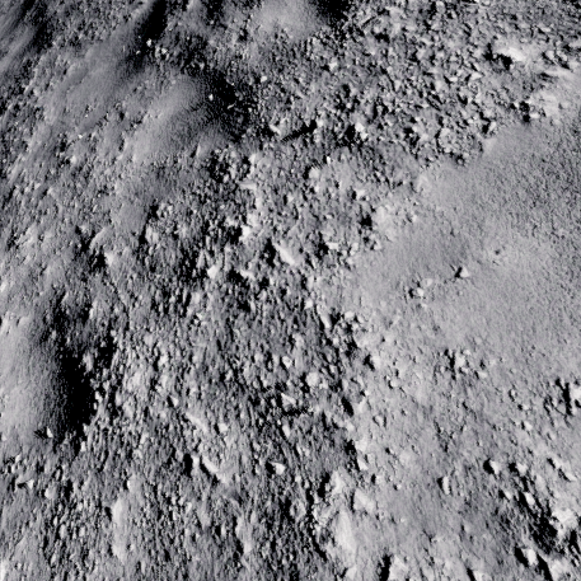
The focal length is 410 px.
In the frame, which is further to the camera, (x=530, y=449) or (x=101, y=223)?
(x=101, y=223)

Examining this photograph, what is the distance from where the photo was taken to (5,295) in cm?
292

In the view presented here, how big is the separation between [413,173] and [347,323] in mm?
860

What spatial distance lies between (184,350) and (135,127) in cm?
207

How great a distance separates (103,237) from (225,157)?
3.47 feet

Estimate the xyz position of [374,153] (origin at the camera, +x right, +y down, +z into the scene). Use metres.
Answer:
(0.45, -0.77, 2.25)

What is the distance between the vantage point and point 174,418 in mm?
2064

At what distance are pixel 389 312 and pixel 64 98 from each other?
13.2 feet

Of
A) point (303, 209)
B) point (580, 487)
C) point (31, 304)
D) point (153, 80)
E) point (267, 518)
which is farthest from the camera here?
point (153, 80)

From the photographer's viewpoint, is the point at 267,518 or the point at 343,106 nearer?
the point at 267,518

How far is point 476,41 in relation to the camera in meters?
2.31

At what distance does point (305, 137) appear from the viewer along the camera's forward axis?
2468mm

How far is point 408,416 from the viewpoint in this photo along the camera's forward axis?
5.66ft

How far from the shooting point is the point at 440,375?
1744 millimetres

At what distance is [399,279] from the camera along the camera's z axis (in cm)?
194

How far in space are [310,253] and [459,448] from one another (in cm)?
107

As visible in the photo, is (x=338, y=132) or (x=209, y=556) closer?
(x=209, y=556)

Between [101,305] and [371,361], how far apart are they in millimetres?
1735

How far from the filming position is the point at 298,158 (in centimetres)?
243

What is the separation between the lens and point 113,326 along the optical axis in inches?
96.0

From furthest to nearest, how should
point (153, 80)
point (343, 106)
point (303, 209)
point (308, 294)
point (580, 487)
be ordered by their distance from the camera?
point (153, 80), point (343, 106), point (303, 209), point (308, 294), point (580, 487)

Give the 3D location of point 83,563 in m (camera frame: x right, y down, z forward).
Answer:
(-0.98, 1.27, 1.93)

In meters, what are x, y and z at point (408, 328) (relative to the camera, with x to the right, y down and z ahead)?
(0.50, 0.15, 1.85)
